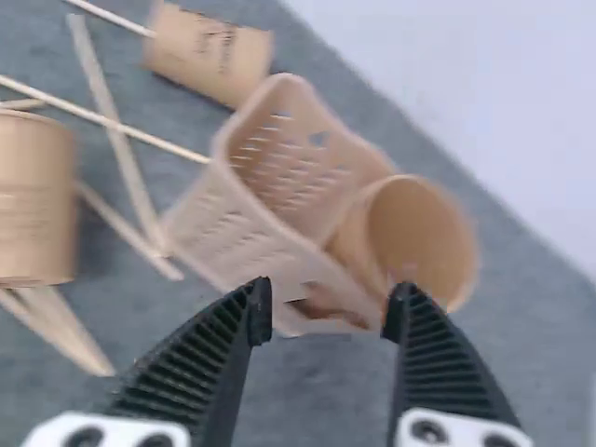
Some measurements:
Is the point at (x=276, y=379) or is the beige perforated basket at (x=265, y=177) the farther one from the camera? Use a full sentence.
As for the point at (x=276, y=379) and the beige perforated basket at (x=265, y=177), the farther away is the point at (x=276, y=379).

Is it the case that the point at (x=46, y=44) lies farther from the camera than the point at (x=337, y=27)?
No.

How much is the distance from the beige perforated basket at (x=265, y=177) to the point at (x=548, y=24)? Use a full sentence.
The Euclidean distance from the beige perforated basket at (x=265, y=177) to the point at (x=548, y=24) measures 277 mm.

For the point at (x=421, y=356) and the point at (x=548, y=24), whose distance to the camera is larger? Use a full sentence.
Out of the point at (x=421, y=356) and the point at (x=548, y=24), the one further from the camera is the point at (x=548, y=24).

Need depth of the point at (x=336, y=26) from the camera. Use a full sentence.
In this image, the depth of the point at (x=336, y=26) is roughly 442 mm.

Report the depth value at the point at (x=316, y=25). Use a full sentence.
Along the camera's viewing axis, the point at (x=316, y=25) is 452 mm out.

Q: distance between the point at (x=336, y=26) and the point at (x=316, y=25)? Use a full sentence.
Between the point at (x=336, y=26) and the point at (x=316, y=25), the distance is 24 mm.

